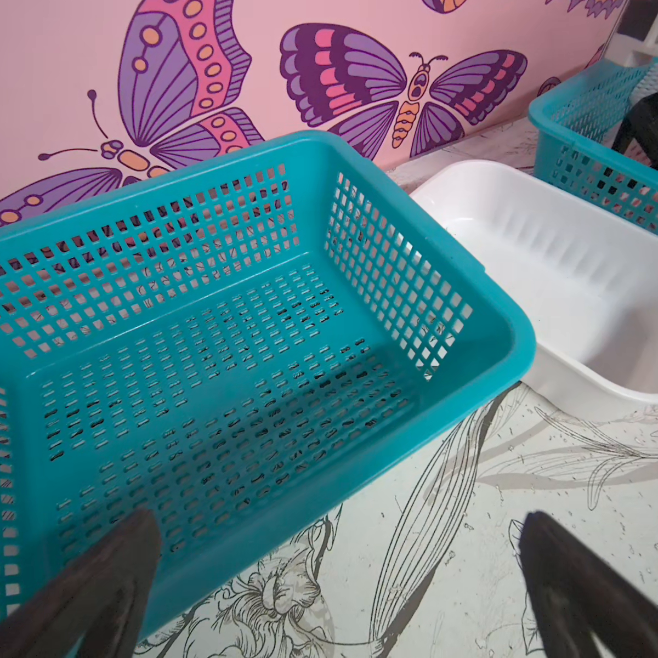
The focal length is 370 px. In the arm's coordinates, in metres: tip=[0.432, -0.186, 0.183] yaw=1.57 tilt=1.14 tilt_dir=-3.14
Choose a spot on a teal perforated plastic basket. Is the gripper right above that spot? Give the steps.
Teal perforated plastic basket: at (196, 348)
Where the gripper would land: (341, 591)
Gap right in the image: about -0.127 m
Gap up in the image: about 0.164 m
Image right, in the arm's axes = (cos(yaw), sin(yaw)) = (cos(1.57), sin(1.57)) = (0.001, 1.000)
Image up, in the arm's axes = (-sin(yaw), cos(yaw)) = (-1.000, 0.001)
Move = gap right * image right + gap up * image up = -0.127 * (0.001, 1.000) + 0.164 * (-1.000, 0.001) = (-0.164, -0.127) m
New position = tip + move = (0.432, -0.186) + (-0.164, -0.127) = (0.268, -0.313) m
Length of the move = sqrt((-0.164)^2 + (-0.127)^2) = 0.207 m
Lined up (within 0.02 m)? 0.207 >= 0.02, so no
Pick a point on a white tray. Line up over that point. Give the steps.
White tray: at (623, 302)
Where the gripper would land: (341, 591)
Gap right in the image: about 0.263 m
Gap up in the image: about 0.208 m
Image right, in the arm's axes = (cos(yaw), sin(yaw)) = (cos(1.57), sin(1.57)) = (0.001, 1.000)
Image up, in the arm's axes = (-sin(yaw), cos(yaw)) = (-1.000, 0.001)
Move = gap right * image right + gap up * image up = 0.263 * (0.001, 1.000) + 0.208 * (-1.000, 0.001) = (-0.208, 0.263) m
New position = tip + move = (0.432, -0.186) + (-0.208, 0.263) = (0.224, 0.077) m
Length of the move = sqrt((-0.208)^2 + 0.263^2) = 0.335 m
Lined up already (within 0.02 m)? 0.335 >= 0.02, so no
